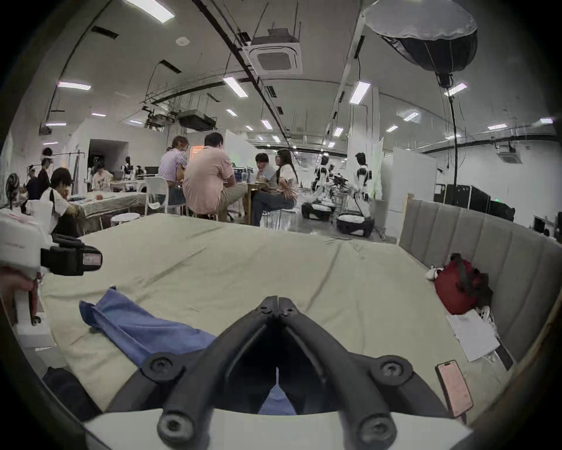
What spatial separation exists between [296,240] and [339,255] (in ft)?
0.863

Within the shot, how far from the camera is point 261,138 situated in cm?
777.5

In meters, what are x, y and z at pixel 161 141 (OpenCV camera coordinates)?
(-5.428, -3.809, 5.635)

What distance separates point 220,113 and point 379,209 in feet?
25.075

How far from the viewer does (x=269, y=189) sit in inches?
83.87

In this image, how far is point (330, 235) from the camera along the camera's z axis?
9.104 ft

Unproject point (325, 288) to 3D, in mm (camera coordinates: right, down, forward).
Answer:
(144, 206, 505)

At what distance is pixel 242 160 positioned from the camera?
7152mm

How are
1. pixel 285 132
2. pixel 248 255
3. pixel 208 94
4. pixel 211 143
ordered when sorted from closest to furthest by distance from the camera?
pixel 248 255, pixel 211 143, pixel 208 94, pixel 285 132

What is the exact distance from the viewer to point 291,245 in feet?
2.770

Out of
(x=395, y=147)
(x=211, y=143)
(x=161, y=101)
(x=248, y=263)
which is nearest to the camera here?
(x=248, y=263)

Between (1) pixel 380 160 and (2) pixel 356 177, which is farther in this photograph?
(1) pixel 380 160

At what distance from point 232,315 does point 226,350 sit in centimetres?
35.2

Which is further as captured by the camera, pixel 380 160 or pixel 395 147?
pixel 380 160

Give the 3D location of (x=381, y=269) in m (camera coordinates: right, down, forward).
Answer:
(0.449, 0.199, 0.645)

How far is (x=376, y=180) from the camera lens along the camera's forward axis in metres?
3.140

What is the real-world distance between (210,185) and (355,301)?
146.5 cm

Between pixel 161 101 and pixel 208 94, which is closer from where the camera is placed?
pixel 161 101

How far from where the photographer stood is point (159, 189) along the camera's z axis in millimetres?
1479

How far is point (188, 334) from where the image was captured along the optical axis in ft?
0.866

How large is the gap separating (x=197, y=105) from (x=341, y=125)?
6.460 metres

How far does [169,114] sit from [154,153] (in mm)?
1780

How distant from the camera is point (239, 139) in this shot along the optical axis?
6.825 meters
